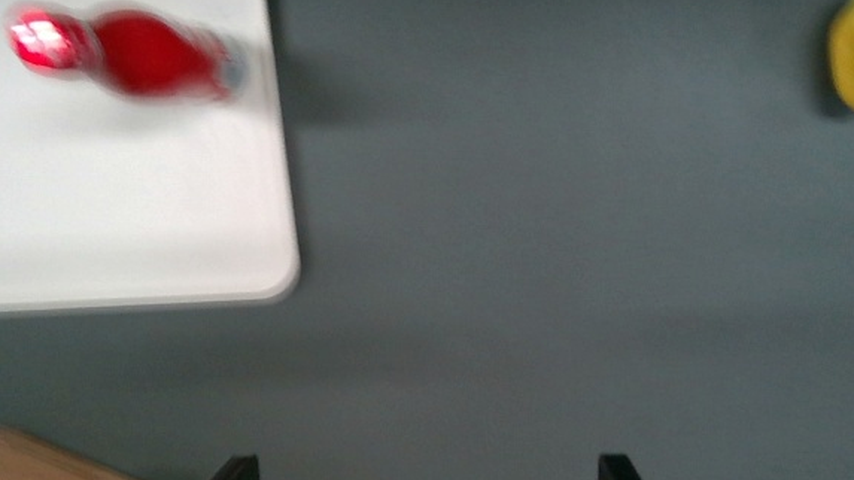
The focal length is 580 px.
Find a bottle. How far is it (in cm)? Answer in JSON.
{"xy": [139, 52], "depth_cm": 27.9}
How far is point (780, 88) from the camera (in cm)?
43.7
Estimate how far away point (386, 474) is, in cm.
51.7
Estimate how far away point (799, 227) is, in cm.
46.7
